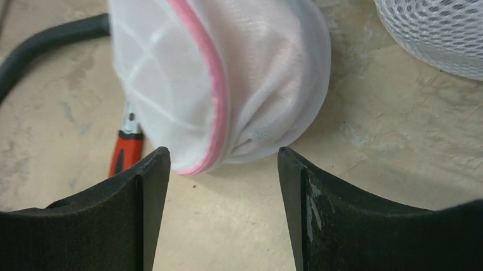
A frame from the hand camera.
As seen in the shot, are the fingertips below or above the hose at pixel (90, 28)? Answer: below
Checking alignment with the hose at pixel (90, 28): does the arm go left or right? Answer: left
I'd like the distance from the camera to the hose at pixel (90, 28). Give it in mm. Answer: about 316 mm
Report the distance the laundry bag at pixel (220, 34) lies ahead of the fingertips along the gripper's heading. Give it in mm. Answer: about 44 mm
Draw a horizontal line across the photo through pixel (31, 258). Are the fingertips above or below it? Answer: above
